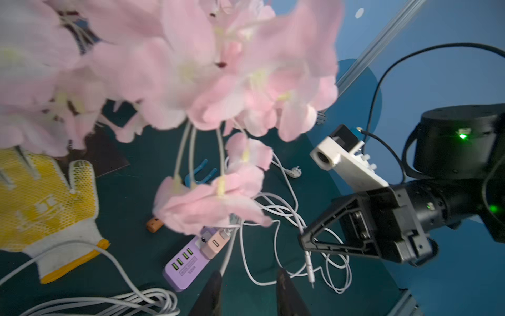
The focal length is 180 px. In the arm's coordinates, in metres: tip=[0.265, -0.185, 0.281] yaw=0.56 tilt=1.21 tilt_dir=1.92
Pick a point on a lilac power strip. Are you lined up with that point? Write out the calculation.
Lilac power strip: pixel (188, 262)
Going straight down, the gripper lands at: (169, 307)
Gap right in the image: about 0.014 m
Gap up in the image: about 0.058 m
Image right, in the arm's axes = (cos(yaw), sin(yaw)) = (cos(0.56), sin(0.56)) = (0.847, 0.531)
Image up, in the arm's axes = (-sin(yaw), cos(yaw)) = (-0.531, 0.847)
Move = gap right * image right + gap up * image up = 0.014 * (0.847, 0.531) + 0.058 * (-0.531, 0.847) = (-0.019, 0.057) m
Goal = tip + move = (0.265, -0.185) + (-0.019, 0.057) = (0.246, -0.128) m
Distance to move = sqrt((-0.019)^2 + 0.057^2) = 0.060 m
Lined up (within 0.02 m)? 0.060 >= 0.02, so no
